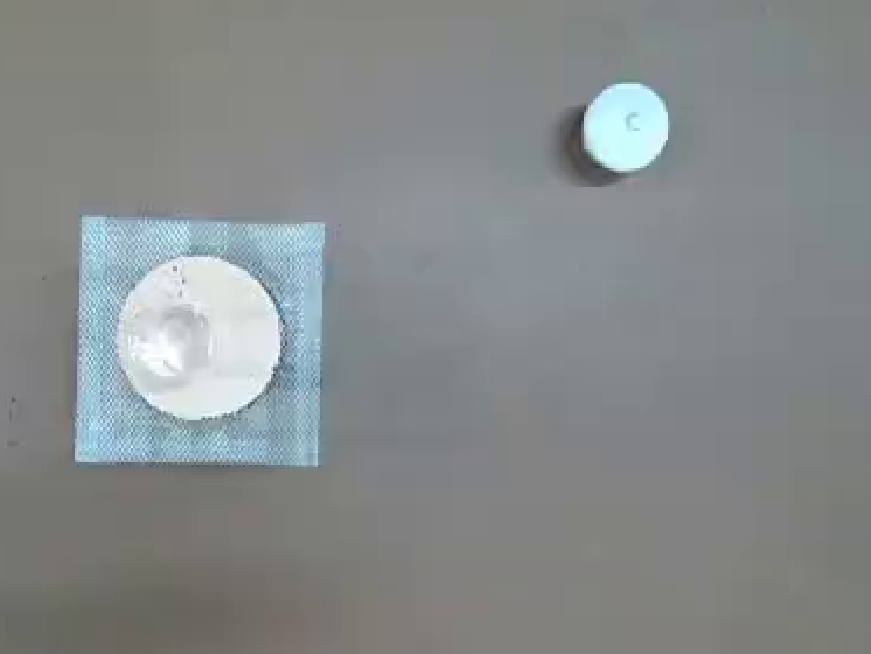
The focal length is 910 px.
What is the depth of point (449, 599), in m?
0.60
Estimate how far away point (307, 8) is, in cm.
57.1
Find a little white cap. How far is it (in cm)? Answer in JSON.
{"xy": [626, 124], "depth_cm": 54.3}
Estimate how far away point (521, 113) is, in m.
0.57
